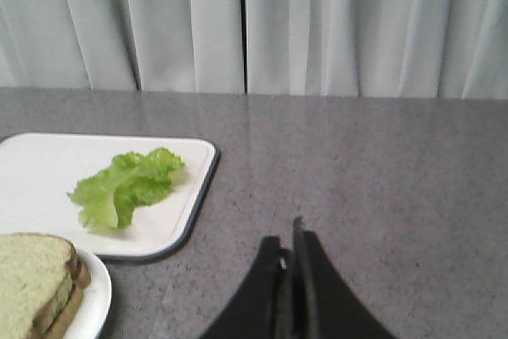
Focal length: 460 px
nearer the camera? the bread @ 38,278 or the lettuce @ 137,180
the bread
Work out how far the plate @ 82,335 is from the camera's viewpoint. Report lengths in cm.
about 37.5 cm
What length does the lettuce @ 137,180 have (cm)?
about 13.4 cm
